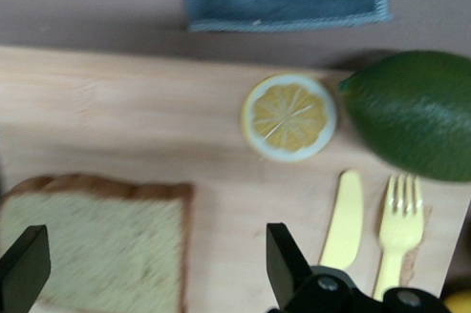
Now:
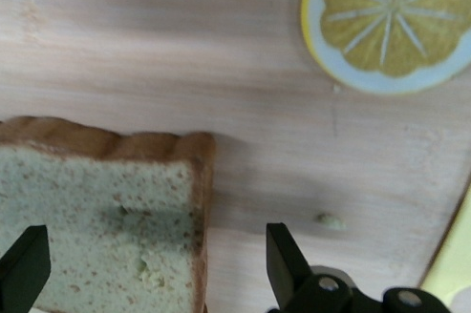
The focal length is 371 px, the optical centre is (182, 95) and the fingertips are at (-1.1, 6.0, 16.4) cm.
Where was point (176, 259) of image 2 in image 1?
[169, 264]
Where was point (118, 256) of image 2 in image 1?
[130, 265]
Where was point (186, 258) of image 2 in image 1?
[176, 263]
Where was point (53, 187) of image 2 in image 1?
[92, 219]
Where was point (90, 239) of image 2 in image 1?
[111, 255]
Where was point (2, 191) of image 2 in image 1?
[55, 223]
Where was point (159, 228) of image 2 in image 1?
[159, 243]
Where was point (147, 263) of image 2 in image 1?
[150, 269]
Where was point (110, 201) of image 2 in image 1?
[129, 227]
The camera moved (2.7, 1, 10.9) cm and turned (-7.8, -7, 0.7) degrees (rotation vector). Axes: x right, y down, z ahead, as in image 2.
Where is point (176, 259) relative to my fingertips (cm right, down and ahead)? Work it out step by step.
Match in image 1: (169, 264)
Lens distortion: small
Corrected for the turn = (169, 264) rotated by (7.8, 7, -0.7) degrees = (216, 207)
Parallax in y = 207 − 259 = -52 px
Pixels from centre = 207 − 95 = 112 px
Depth = (focal length × move down − pixels from centre × move ahead) ÷ parallax = (371 × 1 − 112 × 10.9) ÷ (-52) = (371 − 1220.8) ÷ (-52) = -849.8 ÷ (-52) = 16.3 cm
Right of the camera = (x − centre x) × depth ÷ focal length = (176 − 182) × 16.3 ÷ 371 = -0.3 cm
Down from the camera = (y − centre y) × depth ÷ focal length = (259 − 95) × 16.3 ÷ 371 = 7.2 cm
From the fingertips = (right, down, depth) − fingertips = (-0.3, 7.2, 16.3) − (-1.1, 6.0, 16.4) = (0.8, 1.2, -0.1) cm
Would closing now pinch that exact spot? maybe
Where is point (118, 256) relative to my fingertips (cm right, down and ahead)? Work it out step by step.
Match in image 1: (130, 265)
Lens distortion: small
Corrected for the turn = (130, 265) rotated by (7.8, 7, -0.7) degrees = (179, 206)
Parallax in x = 179 − 118 = 61 px
Pixels from centre = 179 − 182 = -3 px
Depth = (focal length × move right − pixels from centre × move ahead) ÷ parallax = (371 × 2.7 − (-3) × 10.9) ÷ 61 = (1001.7 − (-32.7)) ÷ 61 = 1034.4 ÷ 61 = 17.0 cm
Right of the camera = (x − centre x) × depth ÷ focal length = (118 − 182) × 17.0 ÷ 371 = -2.9 cm
Down from the camera = (y − centre y) × depth ÷ focal length = (256 − 95) × 17.0 ÷ 371 = 7.4 cm
From the fingertips = (right, down, depth) − fingertips = (-2.9, 7.4, 17.0) − (-1.1, 6.0, 16.4) = (-1.8, 1.4, 0.6) cm
Would closing now pinch that exact spot? maybe
